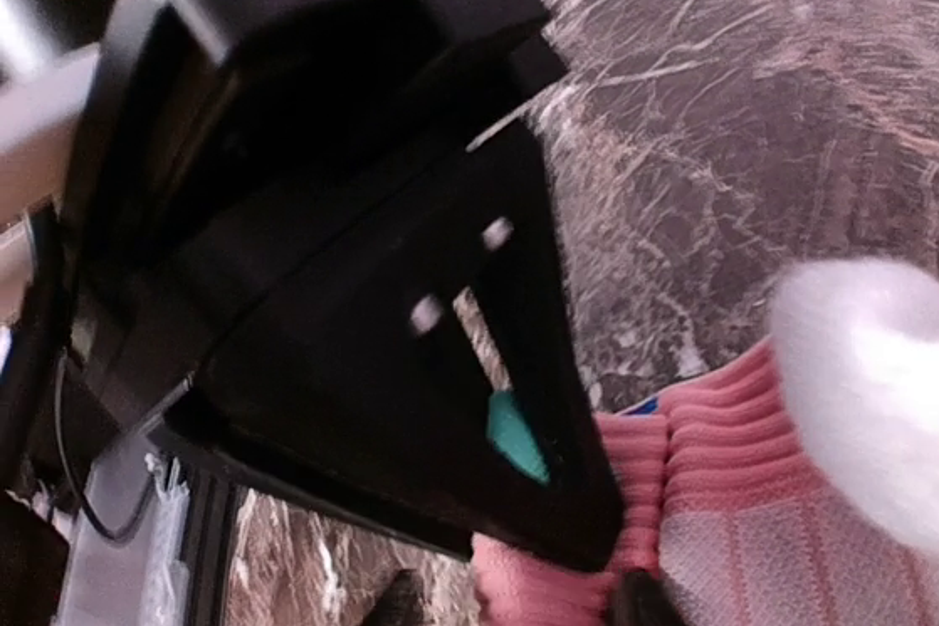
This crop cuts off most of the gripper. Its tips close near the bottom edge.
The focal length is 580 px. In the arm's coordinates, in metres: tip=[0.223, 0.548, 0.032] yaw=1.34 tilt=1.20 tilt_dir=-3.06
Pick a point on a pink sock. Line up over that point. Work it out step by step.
Pink sock: at (543, 613)
Spot straight below the gripper: (523, 596)
Gap right in the image ≈ 0.005 m
Gap up in the image ≈ -0.004 m
Image right, in the arm's axes = (cos(yaw), sin(yaw)) = (cos(1.34), sin(1.34)) = (0.229, 0.973)
Image up, in the arm's axes = (-sin(yaw), cos(yaw)) = (-0.973, 0.229)
Move = gap right * image right + gap up * image up = 0.005 * (0.229, 0.973) + (-0.004) * (-0.973, 0.229) = (0.005, 0.004) m
Goal = tip + move = (0.223, 0.548) + (0.005, 0.004) = (0.228, 0.552) m
Distance to move = sqrt(0.005^2 + 0.004^2) = 0.006 m
Already lined up (within 0.02 m)? 0.006 < 0.02, so yes
